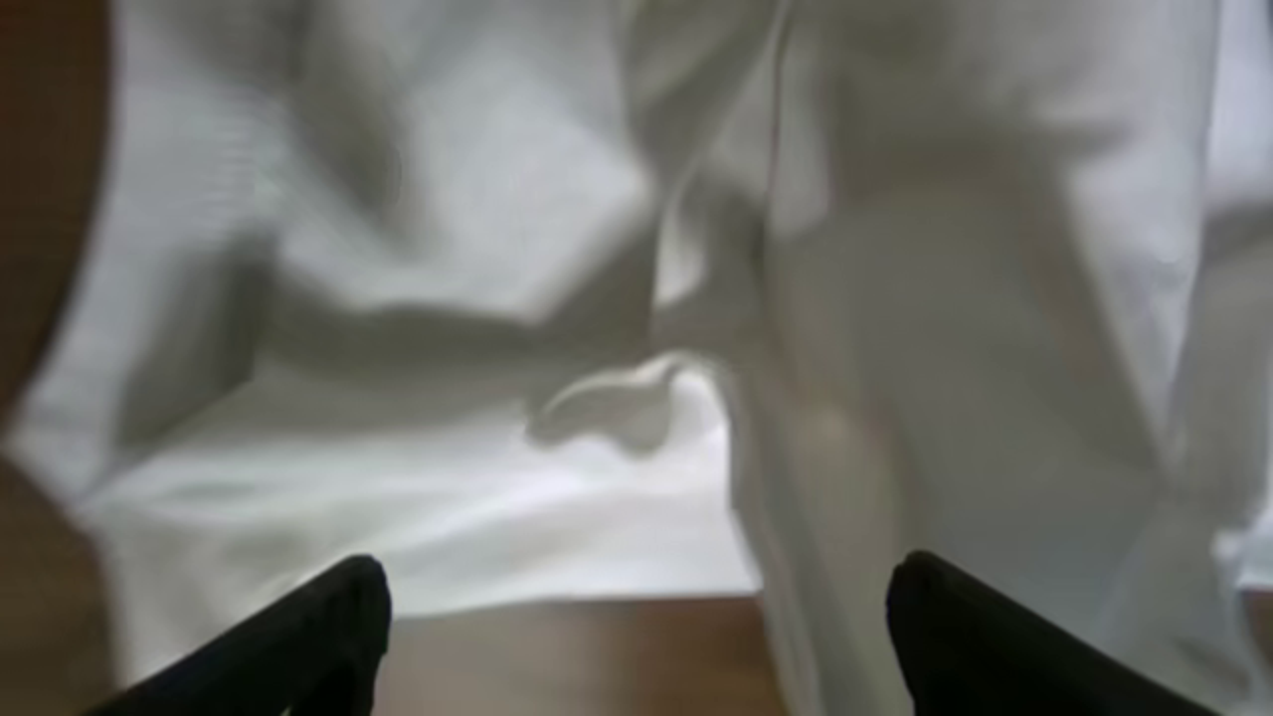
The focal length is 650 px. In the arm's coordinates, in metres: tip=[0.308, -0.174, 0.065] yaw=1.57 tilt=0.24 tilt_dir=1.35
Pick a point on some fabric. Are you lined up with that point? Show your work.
Fabric: at (559, 267)
Spot straight below the gripper: (572, 376)
Error right in the picture ~ -0.001 m
Error up in the picture ~ 0.024 m
Picture right, in the arm's axes = (cos(yaw), sin(yaw)) = (cos(1.57), sin(1.57)) = (0.001, 1.000)
Picture up, in the arm's axes = (-sin(yaw), cos(yaw)) = (-1.000, 0.001)
Move = error right * picture right + error up * picture up = -0.001 * (0.001, 1.000) + 0.024 * (-1.000, 0.001) = (-0.024, -0.001) m
New position = tip + move = (0.308, -0.174) + (-0.024, -0.001) = (0.284, -0.175) m
Length of the move = sqrt((-0.024)**2 + (-0.001)**2) = 0.024 m
Lined up (within 0.02 m)? 0.024 >= 0.02, so no
